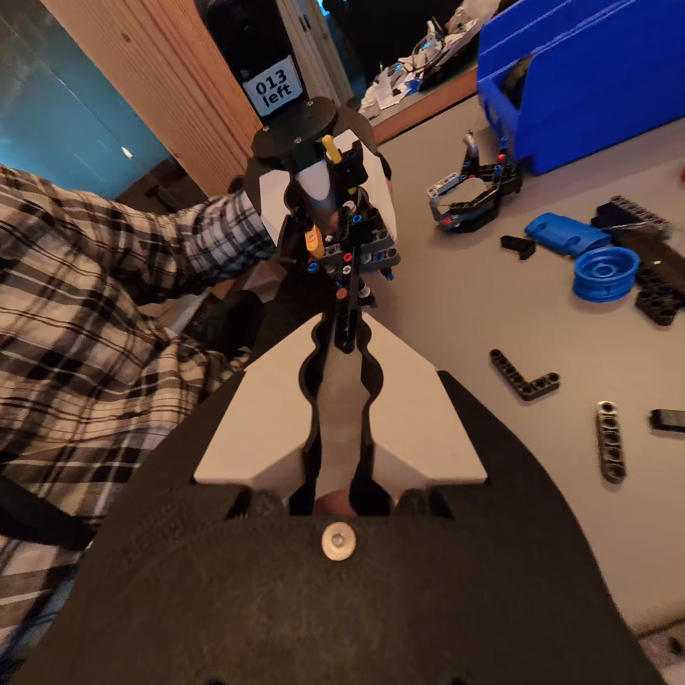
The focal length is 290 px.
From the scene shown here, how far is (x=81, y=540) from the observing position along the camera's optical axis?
0.605ft

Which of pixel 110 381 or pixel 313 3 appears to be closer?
pixel 110 381

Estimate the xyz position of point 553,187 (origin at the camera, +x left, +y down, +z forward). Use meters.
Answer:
(-0.201, -0.147, 0.273)

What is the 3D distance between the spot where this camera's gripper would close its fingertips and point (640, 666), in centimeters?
13.4

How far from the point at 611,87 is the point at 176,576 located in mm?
388

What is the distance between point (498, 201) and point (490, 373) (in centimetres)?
18.5

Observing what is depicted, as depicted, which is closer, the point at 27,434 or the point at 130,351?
the point at 27,434

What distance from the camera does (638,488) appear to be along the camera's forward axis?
0.433 feet

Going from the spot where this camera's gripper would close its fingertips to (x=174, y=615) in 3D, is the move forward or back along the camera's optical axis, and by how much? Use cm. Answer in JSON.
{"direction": "back", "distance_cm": 11.1}

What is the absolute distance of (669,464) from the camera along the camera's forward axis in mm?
132

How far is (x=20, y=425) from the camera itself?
0.193 meters

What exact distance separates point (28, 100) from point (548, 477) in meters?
3.452

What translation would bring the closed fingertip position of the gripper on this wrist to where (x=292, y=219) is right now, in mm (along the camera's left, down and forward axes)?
(29, -56, 14)

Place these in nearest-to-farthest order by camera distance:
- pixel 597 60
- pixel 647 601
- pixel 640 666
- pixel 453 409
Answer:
1. pixel 640 666
2. pixel 453 409
3. pixel 647 601
4. pixel 597 60

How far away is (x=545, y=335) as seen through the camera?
19.5 centimetres

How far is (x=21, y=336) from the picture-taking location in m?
0.218

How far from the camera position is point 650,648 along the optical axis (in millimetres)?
102

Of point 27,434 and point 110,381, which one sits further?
point 110,381

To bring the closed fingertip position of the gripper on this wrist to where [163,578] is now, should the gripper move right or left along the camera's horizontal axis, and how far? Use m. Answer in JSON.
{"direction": "left", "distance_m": 0.028}

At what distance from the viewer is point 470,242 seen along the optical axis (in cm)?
28.6

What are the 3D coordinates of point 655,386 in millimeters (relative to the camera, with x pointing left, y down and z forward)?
(-164, 23, 150)

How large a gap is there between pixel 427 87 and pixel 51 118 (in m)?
3.007

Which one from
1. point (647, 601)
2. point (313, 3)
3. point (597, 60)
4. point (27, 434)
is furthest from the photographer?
point (313, 3)

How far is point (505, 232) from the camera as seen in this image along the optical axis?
27.0cm

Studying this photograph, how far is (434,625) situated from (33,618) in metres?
0.260

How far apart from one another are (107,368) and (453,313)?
12.16 inches

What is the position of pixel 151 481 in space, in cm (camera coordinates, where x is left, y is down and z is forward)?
(4.1, 3.0, 6.2)
